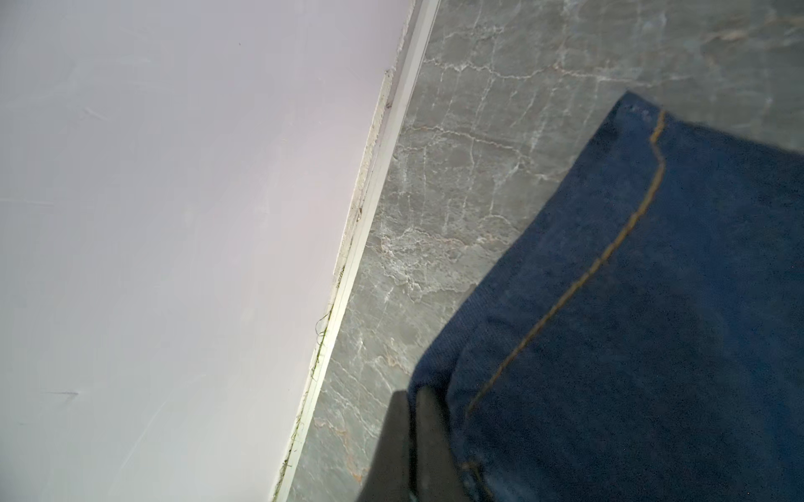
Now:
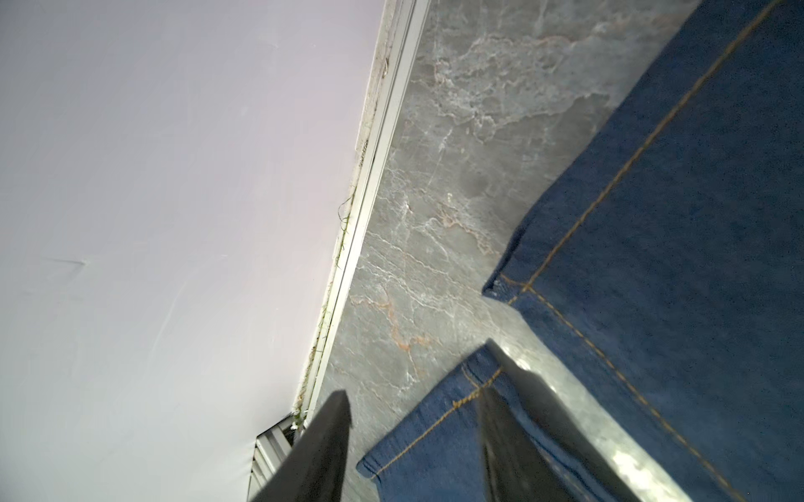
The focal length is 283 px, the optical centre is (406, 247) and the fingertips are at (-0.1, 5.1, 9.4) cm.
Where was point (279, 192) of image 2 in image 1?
[261, 316]
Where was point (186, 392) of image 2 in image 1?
out of view
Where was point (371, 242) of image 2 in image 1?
[334, 369]
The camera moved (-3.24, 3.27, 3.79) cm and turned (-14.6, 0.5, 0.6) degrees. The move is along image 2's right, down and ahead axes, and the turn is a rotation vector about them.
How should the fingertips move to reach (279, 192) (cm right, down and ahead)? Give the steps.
Same point in image 1: (261, 316)
Lens distortion: small, but non-square pixels can throw off triangulation
Depth ≈ 21.4 cm
Right of the camera ≈ -9.6 cm
Down from the camera ≈ -3.9 cm
From the fingertips = (right, down, depth) - fingertips = (-9.6, -3.9, 21.4) - (-0.1, 5.1, 9.4) = (-9.5, -9.0, 12.0) cm
Is that point where the fingertips would close? no
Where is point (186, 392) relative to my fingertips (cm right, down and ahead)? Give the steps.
Same point in image 1: out of view, so can't triangulate
Depth ≈ 25.0 cm
Right of the camera ≈ -19.5 cm
Down from the camera ≈ 12.0 cm
From the fingertips = (right, down, depth) - fingertips = (-19.5, 12.0, 25.0) - (-0.1, 5.1, 9.4) = (-19.4, 6.9, 15.6) cm
Is that point where the fingertips would close? no
